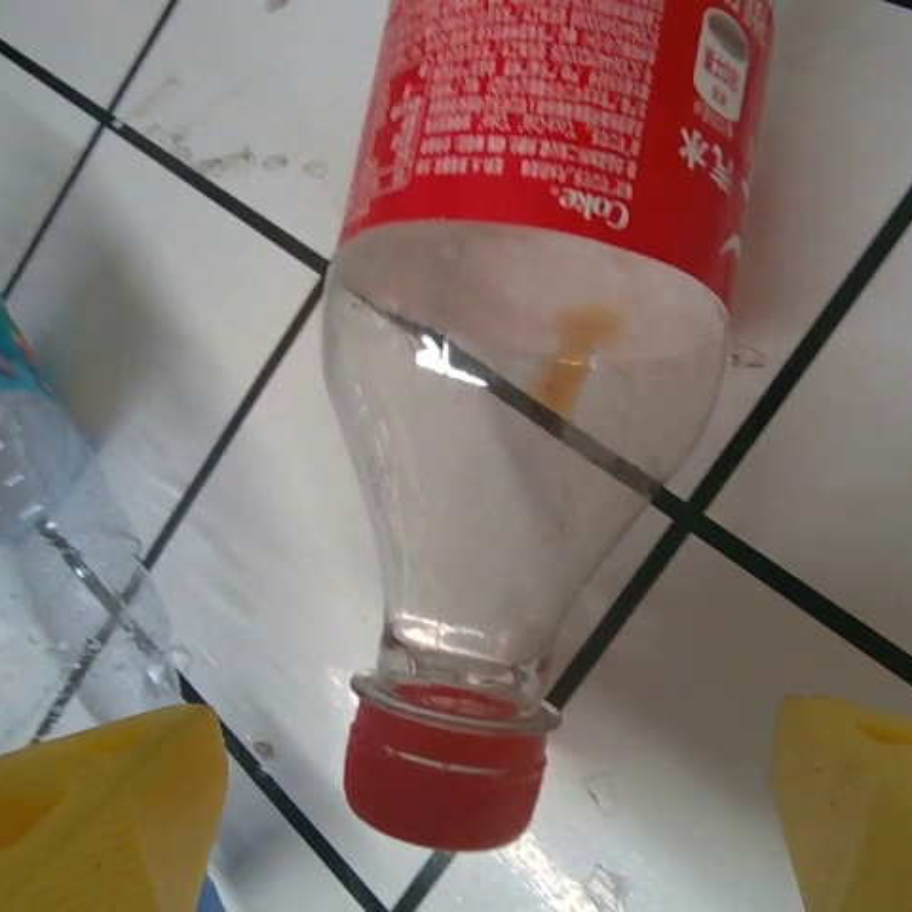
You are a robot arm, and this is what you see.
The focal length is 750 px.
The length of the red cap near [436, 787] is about 2.8cm.
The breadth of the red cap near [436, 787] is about 1.6cm.
